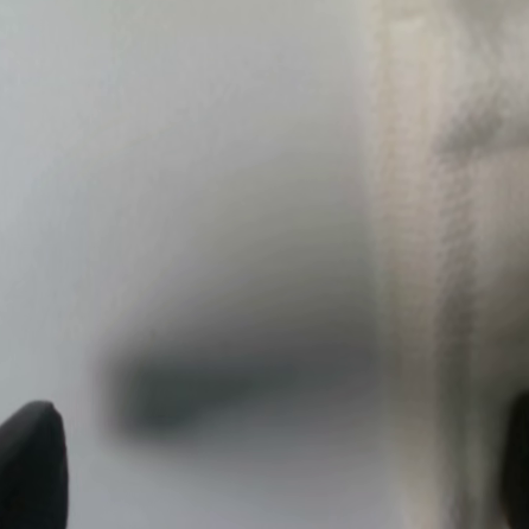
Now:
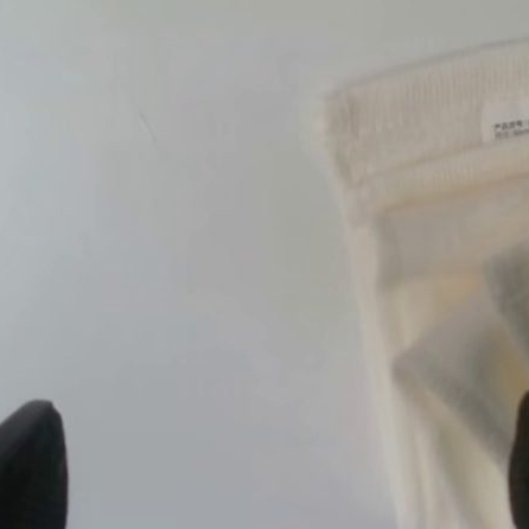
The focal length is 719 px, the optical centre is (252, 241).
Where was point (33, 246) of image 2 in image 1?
out of view
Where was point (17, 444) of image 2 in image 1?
on the gripper
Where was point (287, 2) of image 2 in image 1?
out of view
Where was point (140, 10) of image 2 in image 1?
out of view
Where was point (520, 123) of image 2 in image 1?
out of view
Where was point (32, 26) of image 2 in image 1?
out of view
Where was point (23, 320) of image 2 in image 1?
out of view
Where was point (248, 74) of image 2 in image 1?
out of view
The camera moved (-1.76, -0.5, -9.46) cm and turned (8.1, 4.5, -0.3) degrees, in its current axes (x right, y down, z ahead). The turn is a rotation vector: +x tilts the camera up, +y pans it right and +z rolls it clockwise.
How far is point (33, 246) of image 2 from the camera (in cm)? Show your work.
Same point in image 1: out of view, so can't triangulate
Estimated depth: about 20.3 cm
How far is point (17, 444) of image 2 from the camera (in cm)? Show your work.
Same point in image 1: it moves with the camera, so can't triangulate
Estimated depth: about 9.1 cm
